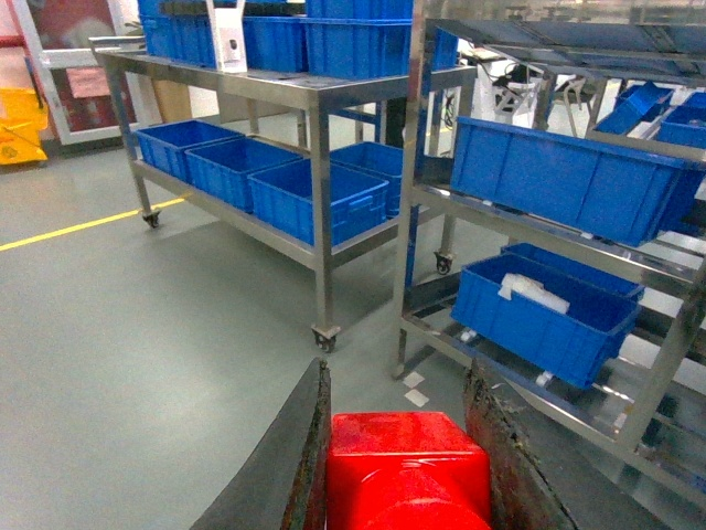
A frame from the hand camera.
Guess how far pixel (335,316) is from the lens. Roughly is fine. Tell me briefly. Pixel (335,316) lies at roughly 180 cm from the camera.
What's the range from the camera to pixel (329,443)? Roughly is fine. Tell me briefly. The photo places pixel (329,443) at a depth of 8 cm.
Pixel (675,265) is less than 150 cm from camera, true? yes
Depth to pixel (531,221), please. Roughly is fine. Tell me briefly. Pixel (531,221) is at a depth of 97 cm.
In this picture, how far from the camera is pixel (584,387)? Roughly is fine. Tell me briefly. Pixel (584,387) sits 111 cm from the camera.
